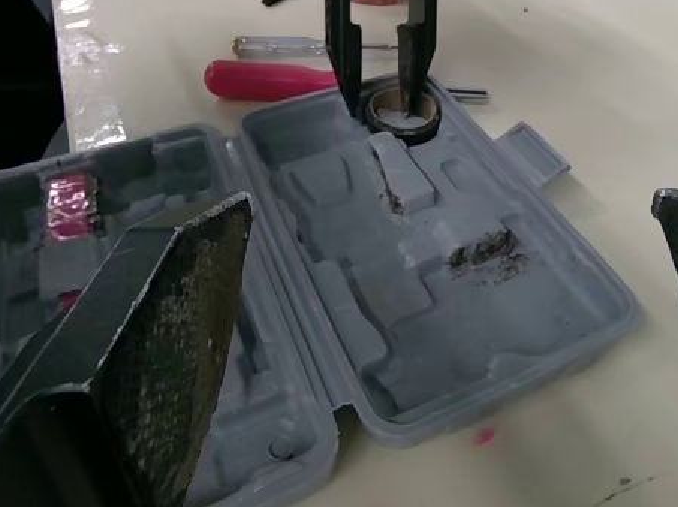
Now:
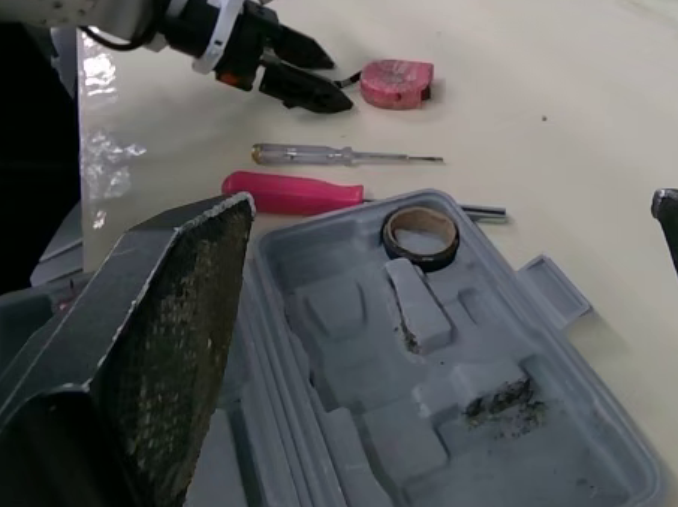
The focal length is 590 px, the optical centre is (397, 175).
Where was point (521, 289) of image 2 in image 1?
[503, 156]
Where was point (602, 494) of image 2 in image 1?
[578, 326]
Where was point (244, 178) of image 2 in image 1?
[226, 66]
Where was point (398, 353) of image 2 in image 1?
[383, 216]
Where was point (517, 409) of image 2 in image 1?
[498, 260]
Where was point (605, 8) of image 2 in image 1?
out of view
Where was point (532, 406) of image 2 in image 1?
[513, 257]
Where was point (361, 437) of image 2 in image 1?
[349, 285]
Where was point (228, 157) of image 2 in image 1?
[208, 52]
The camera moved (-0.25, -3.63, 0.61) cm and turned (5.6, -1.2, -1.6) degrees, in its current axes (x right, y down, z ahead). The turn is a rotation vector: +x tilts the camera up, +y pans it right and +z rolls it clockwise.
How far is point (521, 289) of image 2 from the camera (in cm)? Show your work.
In image 1: (503, 156)
Lens distortion: small
Corrected for the turn = (503, 156) rotated by (-5.6, 1.2, 1.6) degrees = (516, 217)
Disparity in y = 217 - 289 = -72 px
Pixels from centre = 217 - 175 = 42 px
Depth = (focal length * move down - pixels from centre * move ahead) / disparity = (590 * (-3.63) - 42 * 0.61) / (-72) = (-2141.7 - 25.62) / (-72) = -2167.32 / (-72) = 30.1 cm
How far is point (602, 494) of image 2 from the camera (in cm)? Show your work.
In image 1: (578, 326)
Lens distortion: small
Corrected for the turn = (578, 326) rotated by (-5.6, 1.2, 1.6) degrees = (592, 396)
Disparity in y = 396 - 494 = -98 px
Pixels from centre = 396 - 175 = 221 px
Depth = (focal length * move down - pixels from centre * move ahead) / disparity = (590 * (-3.63) - 221 * 0.61) / (-98) = (-2141.7 - 134.81) / (-98) = -2276.51 / (-98) = 23.2 cm
